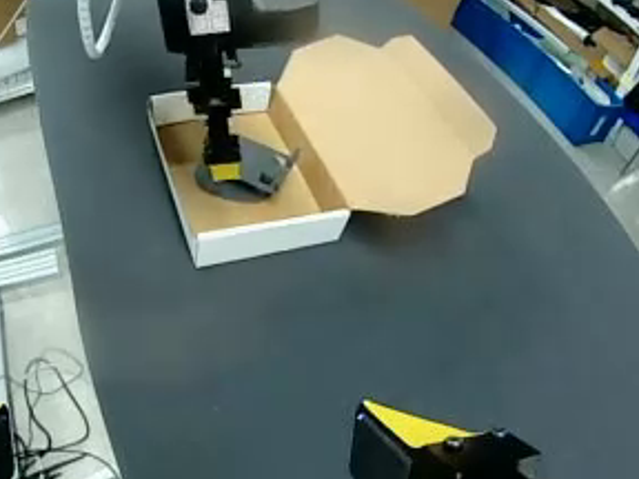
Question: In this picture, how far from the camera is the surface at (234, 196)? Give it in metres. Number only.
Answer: 0.447

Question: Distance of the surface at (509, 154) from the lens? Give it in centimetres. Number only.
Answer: 61.1

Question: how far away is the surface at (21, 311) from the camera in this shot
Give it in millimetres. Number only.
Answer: 1015

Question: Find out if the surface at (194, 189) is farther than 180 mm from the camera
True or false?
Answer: true

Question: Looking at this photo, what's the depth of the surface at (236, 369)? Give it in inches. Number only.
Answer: 13.6

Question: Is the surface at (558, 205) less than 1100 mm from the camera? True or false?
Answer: true

